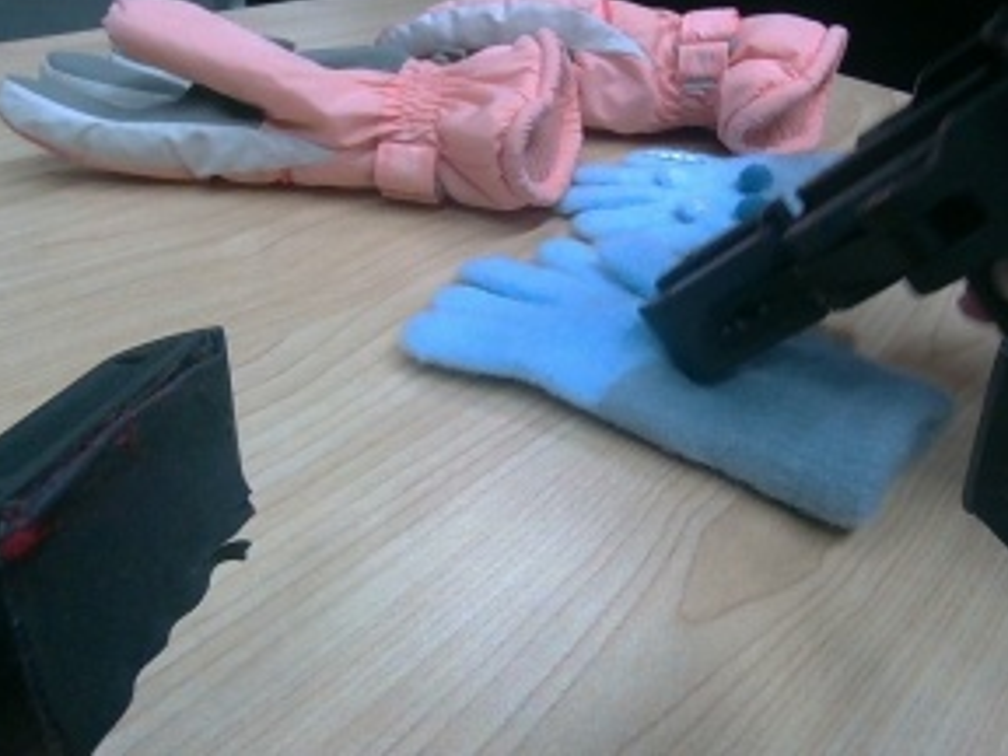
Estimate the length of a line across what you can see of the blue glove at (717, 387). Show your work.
Actual span ≈ 12.9 cm
Edge pixels: (456, 283), (908, 463)
Apparent span = √((908 - 456)² + (463 - 283)²) = 487 px
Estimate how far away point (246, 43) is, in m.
0.263
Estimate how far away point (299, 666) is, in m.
0.135
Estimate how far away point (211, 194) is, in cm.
28.1
